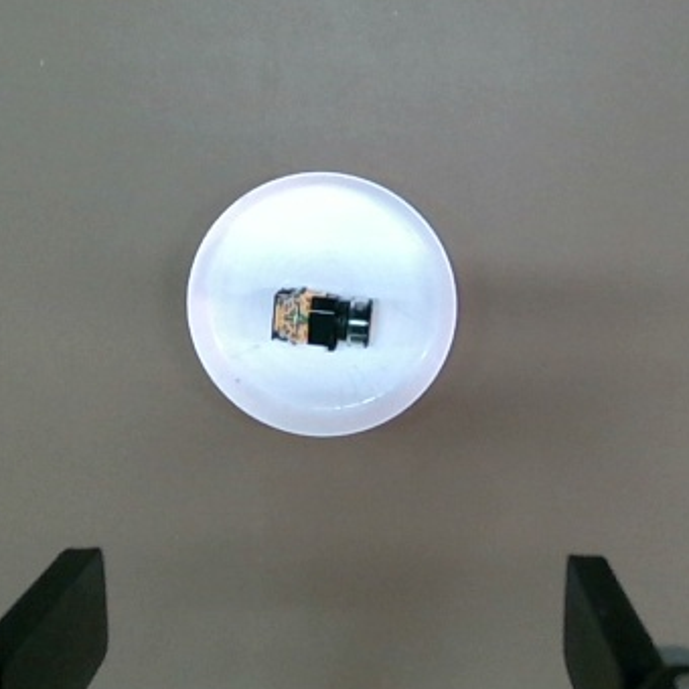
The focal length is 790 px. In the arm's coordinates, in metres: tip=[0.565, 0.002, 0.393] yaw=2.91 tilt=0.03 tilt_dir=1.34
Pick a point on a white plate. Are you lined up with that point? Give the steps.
White plate: at (333, 234)
Going straight down, the gripper lands at: (373, 292)
Gap right in the picture: about -0.027 m
Gap up in the picture: about 0.042 m
Picture right, in the arm's axes = (cos(yaw), sin(yaw)) = (cos(2.91), sin(2.91)) = (-0.973, 0.230)
Picture up, in the arm's axes = (-sin(yaw), cos(yaw)) = (-0.230, -0.973)
Move = gap right * picture right + gap up * picture up = -0.027 * (-0.973, 0.230) + 0.042 * (-0.230, -0.973) = (0.017, -0.047) m
New position = tip + move = (0.565, 0.002) + (0.017, -0.047) = (0.582, -0.045) m
Distance to move = sqrt(0.017^2 + (-0.047)^2) = 0.050 m
Lined up (within 0.02 m)? 0.050 >= 0.02, so no
